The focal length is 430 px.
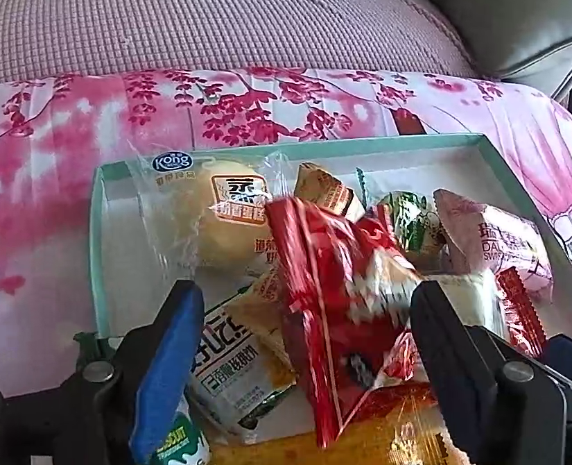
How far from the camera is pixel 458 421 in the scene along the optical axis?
74 mm

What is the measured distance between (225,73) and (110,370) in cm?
29.5

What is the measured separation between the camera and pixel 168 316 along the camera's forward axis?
96 millimetres

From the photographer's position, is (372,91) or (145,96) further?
(372,91)

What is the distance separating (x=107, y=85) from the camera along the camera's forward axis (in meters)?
0.29

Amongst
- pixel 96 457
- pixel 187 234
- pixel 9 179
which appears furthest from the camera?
pixel 9 179

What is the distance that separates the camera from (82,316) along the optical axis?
0.656 feet

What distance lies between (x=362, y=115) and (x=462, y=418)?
288mm

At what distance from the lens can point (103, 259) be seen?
20.9 cm

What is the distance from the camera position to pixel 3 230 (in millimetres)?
211

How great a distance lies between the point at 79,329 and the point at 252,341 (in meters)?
0.09

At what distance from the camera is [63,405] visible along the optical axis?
0.07 metres

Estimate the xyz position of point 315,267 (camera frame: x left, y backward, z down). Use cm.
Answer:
(-0.7, -11.0, 0.9)

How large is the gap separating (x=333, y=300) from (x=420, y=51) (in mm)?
428

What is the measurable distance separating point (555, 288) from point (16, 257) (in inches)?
14.03

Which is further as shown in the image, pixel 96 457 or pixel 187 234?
pixel 187 234

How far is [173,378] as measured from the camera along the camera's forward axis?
0.289ft

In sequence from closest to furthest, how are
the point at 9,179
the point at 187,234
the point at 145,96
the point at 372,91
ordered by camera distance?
the point at 187,234
the point at 9,179
the point at 145,96
the point at 372,91

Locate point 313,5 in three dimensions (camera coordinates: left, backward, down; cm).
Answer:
(-2.8, -40.5, -24.0)

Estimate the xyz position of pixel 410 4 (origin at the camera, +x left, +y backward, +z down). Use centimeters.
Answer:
(-15.7, -46.6, -28.5)

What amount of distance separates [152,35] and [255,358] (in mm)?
294

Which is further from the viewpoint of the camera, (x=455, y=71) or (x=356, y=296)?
(x=455, y=71)

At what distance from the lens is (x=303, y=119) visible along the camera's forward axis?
1.020ft
